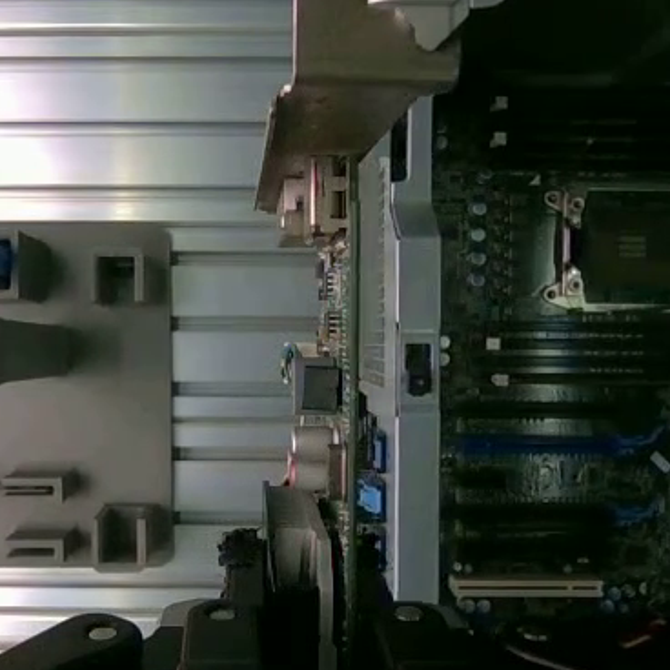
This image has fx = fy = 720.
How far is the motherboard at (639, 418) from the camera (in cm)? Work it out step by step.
Real size: about 30.4 cm
Endpoints: (639, 93), (639, 612)
Size in pixels = 612 - 93 = 519 px
Depth = focal length * real size / size in pixels = 720 * 30.4 / 519 = 42.2 cm
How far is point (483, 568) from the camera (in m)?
0.420
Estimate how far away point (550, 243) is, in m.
0.416
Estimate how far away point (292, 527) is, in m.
0.137
